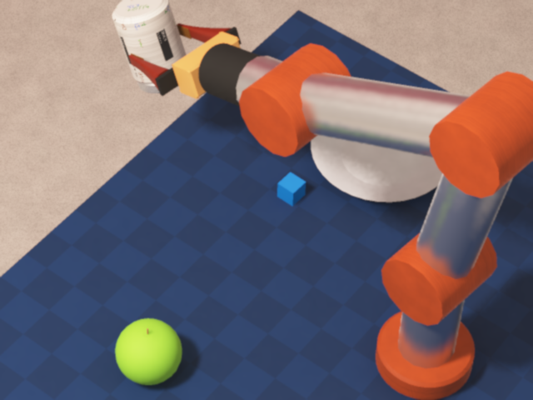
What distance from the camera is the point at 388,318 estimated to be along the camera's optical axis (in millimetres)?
2103

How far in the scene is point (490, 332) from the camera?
82.39 inches

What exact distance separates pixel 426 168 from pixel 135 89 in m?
1.391

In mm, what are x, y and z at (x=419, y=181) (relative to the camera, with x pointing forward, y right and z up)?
(2241, 208, 26)

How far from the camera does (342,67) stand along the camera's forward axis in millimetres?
1881

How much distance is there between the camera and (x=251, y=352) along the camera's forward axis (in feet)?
6.770

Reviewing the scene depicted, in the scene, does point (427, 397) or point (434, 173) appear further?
point (434, 173)

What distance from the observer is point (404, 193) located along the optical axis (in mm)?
2219

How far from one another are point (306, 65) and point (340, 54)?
1.788 feet

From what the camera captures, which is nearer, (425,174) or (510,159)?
(510,159)

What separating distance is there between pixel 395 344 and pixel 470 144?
448 mm

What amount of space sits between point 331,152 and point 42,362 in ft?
1.671

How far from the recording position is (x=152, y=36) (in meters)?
2.056

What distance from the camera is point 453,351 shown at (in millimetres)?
2021

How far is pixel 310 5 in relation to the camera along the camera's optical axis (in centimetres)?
372.5

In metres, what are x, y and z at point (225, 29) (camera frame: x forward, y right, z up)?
(2.051, -0.051, 0.213)

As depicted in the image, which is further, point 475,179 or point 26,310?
point 26,310
